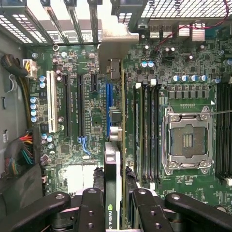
**Question:** Who's closer to the camera, the gpu at pixel x=114, y=174 or the motherboard at pixel x=70, y=159? Tell me briefly.
**Answer:** The gpu is closer.

**Question:** From this vantage point, how far off is the processor socket at pixel x=187, y=140 in inches? Tell me briefly.
**Answer:** About 11.4 inches.

**Question:** How long would a straight line from the point at x=206, y=212 to the motherboard at pixel x=70, y=159 be in inches? Tell me briefly.
**Answer:** ~8.7 inches

**Question:** Distance between the gpu at pixel x=114, y=174 and the processor socket at pixel x=187, y=140 please
Answer in inches. Tell me briefly.
**Answer:** I get 7.4 inches.

**Question:** Find the distance between the point at x=12, y=95 and the camera. Answer in inches. Tell me briefly.
**Answer:** Looks like 9.2 inches.

**Question:** Am I right that the point at x=166, y=224 is closer to the camera than the point at x=5, y=202, or not? Return a boolean.
**Answer:** True

**Question:** Can you tell how far the point at x=206, y=212 is from the camera in inches? Tell me briefly.
**Answer:** It's about 3.4 inches away.

